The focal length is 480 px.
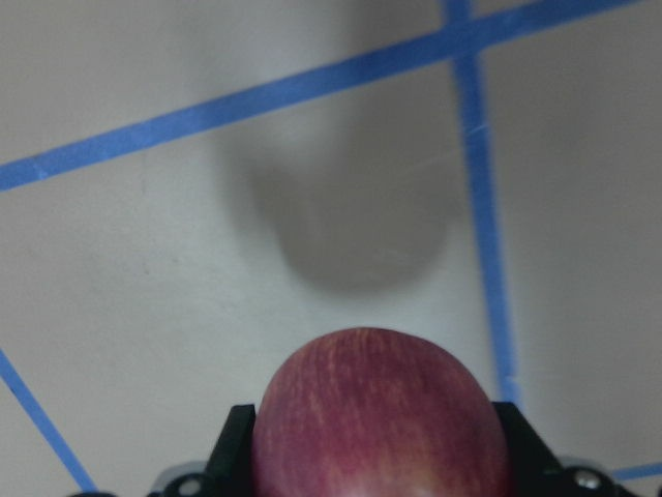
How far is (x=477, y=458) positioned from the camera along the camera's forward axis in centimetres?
12.8

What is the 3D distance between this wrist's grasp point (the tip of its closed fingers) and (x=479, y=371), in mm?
92

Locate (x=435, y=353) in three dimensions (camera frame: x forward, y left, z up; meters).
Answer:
(0.152, -0.032, -0.033)

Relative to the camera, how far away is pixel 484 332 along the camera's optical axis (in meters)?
0.221

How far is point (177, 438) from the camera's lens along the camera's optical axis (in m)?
0.254

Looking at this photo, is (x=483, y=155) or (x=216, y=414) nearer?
(x=483, y=155)

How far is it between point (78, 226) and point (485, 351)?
19.0cm

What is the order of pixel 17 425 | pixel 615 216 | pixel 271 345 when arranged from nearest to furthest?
pixel 615 216 < pixel 271 345 < pixel 17 425

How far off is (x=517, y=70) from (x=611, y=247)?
8.6cm

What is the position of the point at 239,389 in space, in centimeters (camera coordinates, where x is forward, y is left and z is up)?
(23.9, 4.7, -6.9)

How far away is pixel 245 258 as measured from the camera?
207 mm

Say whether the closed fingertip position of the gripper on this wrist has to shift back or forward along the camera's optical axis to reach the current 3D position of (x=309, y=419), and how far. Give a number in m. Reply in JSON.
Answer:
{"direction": "back", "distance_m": 0.026}

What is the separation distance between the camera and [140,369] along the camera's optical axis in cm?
23.5

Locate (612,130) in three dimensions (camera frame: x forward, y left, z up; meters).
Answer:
(0.179, -0.105, 0.045)

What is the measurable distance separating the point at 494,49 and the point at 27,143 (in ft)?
0.589

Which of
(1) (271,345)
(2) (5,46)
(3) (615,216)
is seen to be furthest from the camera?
(1) (271,345)

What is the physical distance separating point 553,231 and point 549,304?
3.6 centimetres

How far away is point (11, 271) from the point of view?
21.2cm

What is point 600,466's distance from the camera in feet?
0.843

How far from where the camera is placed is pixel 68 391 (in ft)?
0.794

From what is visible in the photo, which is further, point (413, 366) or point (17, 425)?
point (17, 425)

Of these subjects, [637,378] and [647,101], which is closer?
[647,101]

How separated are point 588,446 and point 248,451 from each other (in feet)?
0.661

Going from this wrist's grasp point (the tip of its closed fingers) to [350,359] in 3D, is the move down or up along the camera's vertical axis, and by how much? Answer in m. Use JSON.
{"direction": "up", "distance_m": 0.024}

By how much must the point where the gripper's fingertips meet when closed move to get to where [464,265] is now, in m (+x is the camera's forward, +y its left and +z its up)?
(0.046, -0.044, 0.051)

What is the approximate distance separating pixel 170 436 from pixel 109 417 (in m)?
0.033

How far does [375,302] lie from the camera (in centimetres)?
21.6
